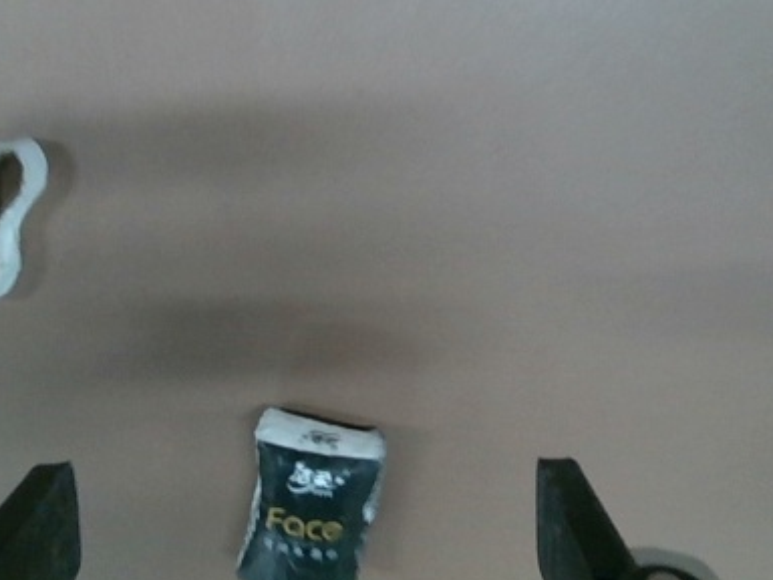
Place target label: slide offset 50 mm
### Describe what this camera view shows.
The view shows a plain, pale brownish surface with soft shadows across it. A dark packet with a white top lies near the bottom, and part of a white looped object enters from the left edge. Two dark gripper fingers show at the lower left and lower right.

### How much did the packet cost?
The photo can't tell that.

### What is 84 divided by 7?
84 divided by 7 is 12.

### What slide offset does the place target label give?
50 mm

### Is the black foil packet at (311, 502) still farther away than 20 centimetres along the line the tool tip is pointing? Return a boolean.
False

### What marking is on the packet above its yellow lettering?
There is a small white cartoon-like logo above the lettering.

